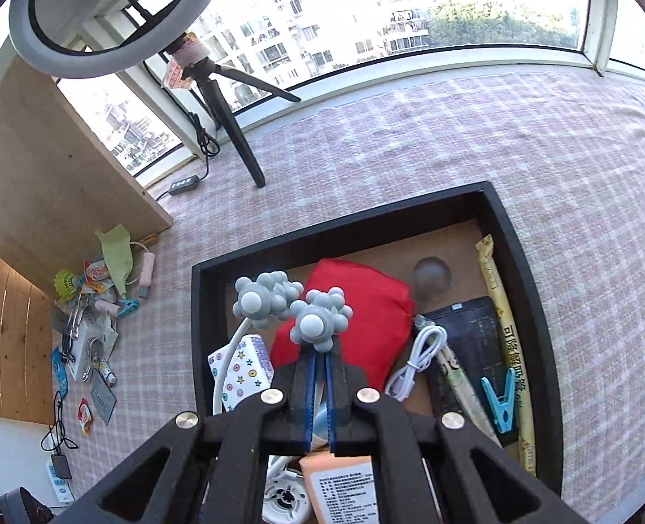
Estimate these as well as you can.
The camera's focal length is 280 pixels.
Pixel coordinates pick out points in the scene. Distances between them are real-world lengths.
What distance separates the spot at pixel (169, 360) from the spot at pixel (148, 255)?
Answer: 16.7 centimetres
What distance separates the spot at pixel (118, 379) from the spot at pixel (530, 339)?
Answer: 54.1 centimetres
What distance separates the spot at pixel (376, 246) from the spot at pixel (180, 266)?
Answer: 26.8 centimetres
Work out how far the spot at pixel (118, 379) is from the camera's viewpoint.
Answer: 32.8 centimetres
How far into the scene is the spot at pixel (530, 339), counting from the camera?
Answer: 17.1 centimetres
